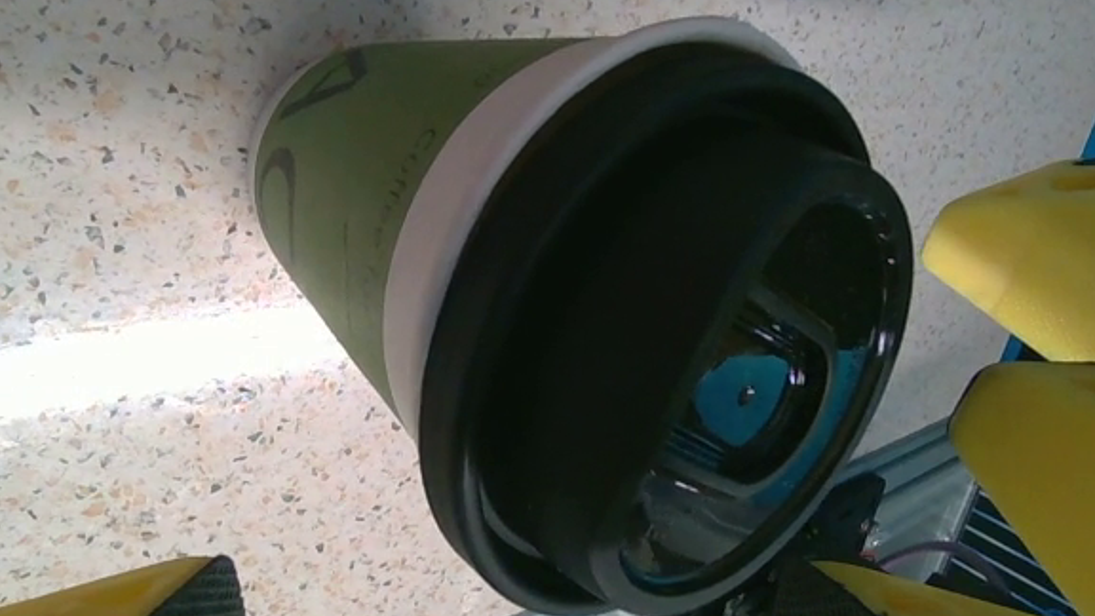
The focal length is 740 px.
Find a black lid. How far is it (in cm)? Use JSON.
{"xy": [643, 253], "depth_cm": 8.2}
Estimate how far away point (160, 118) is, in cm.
16.4
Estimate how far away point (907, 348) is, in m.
0.45
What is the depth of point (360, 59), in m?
0.15
